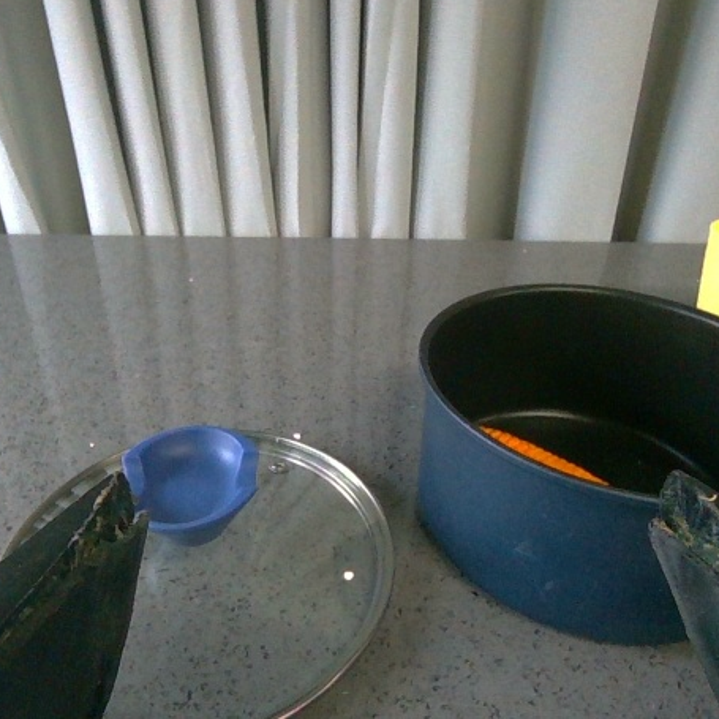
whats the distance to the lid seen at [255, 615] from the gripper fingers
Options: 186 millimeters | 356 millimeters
186 millimeters
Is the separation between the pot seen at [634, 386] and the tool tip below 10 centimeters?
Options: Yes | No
No
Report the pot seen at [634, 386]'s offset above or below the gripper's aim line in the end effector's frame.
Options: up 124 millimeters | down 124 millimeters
down 124 millimeters
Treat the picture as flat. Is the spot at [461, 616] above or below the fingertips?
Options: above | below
below
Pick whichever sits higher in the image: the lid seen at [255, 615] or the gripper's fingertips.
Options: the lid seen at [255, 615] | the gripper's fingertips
the gripper's fingertips
